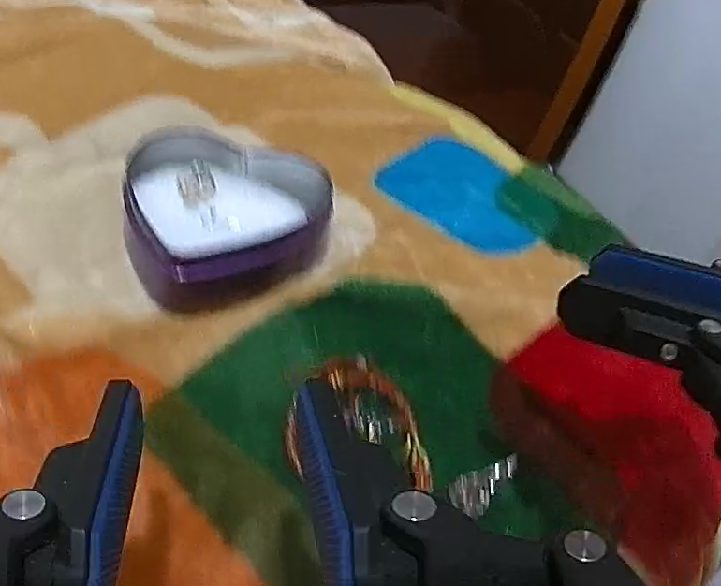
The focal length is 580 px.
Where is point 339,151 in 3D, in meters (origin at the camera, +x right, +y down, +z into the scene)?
(-0.011, -0.085, 0.342)

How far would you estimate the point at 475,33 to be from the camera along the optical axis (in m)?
2.07

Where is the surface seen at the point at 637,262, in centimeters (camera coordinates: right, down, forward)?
(9.2, -0.8, 17.4)

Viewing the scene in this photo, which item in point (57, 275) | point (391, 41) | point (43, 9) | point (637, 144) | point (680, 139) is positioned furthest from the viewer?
point (391, 41)

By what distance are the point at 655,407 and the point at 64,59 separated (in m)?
0.40

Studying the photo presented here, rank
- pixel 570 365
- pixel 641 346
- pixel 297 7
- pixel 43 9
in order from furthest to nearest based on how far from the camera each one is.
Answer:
pixel 297 7 → pixel 43 9 → pixel 570 365 → pixel 641 346

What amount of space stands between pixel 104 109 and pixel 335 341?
0.19 meters

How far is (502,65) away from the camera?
6.478ft

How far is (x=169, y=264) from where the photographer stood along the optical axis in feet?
0.71

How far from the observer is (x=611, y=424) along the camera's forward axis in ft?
0.84

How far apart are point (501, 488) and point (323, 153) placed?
0.21m

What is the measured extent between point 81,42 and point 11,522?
1.123 feet

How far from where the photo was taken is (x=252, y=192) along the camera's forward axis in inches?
10.91

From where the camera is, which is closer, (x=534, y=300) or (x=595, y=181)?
(x=534, y=300)

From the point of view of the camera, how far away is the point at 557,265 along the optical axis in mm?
319

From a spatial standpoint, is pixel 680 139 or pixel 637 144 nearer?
pixel 680 139

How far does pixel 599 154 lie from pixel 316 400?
1.31 meters

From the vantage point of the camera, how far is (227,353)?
230 mm

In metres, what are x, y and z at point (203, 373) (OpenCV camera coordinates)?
(-0.061, 0.033, 0.221)

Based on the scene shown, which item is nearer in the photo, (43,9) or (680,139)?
(43,9)

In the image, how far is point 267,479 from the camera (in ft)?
0.65

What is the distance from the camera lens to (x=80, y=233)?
250 millimetres

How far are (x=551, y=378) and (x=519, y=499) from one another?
0.07 m
